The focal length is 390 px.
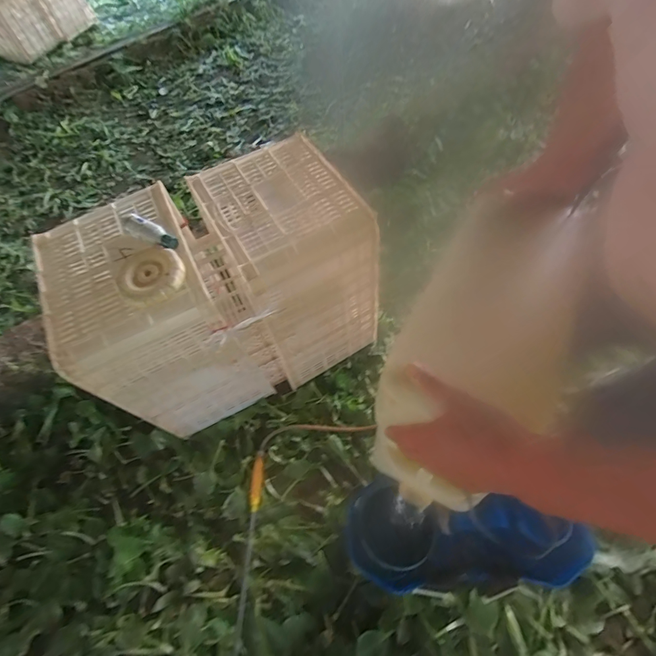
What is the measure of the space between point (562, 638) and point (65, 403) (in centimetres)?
151.3

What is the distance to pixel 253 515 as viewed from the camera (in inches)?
44.02

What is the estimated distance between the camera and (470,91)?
198.7cm

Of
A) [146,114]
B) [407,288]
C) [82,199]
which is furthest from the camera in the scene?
[146,114]

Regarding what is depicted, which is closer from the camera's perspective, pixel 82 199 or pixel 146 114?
pixel 82 199

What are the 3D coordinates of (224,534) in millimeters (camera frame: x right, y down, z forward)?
(-284, 569, 1083)

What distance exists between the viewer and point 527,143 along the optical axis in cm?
195.1

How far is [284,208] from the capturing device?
2.981 feet

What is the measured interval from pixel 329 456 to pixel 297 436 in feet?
0.376

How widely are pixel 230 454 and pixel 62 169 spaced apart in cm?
182.2

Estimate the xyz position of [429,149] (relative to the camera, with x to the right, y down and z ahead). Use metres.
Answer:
(0.483, -0.851, 1.878)

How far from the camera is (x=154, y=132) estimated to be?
2.293 m

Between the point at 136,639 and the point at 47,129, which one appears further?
the point at 47,129

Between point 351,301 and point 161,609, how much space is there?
36.72 inches

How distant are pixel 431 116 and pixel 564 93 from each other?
693 millimetres

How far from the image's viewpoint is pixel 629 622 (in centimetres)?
87.6

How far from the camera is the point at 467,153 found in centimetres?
190.6

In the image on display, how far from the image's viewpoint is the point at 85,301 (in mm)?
807

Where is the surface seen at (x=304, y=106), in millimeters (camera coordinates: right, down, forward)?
(-142, -1344, 2384)

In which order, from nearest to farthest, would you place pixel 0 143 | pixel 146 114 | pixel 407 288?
pixel 407 288
pixel 0 143
pixel 146 114

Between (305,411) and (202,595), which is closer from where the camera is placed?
(202,595)

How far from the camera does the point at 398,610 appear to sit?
96.1 centimetres

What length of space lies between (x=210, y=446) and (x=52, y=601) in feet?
1.754
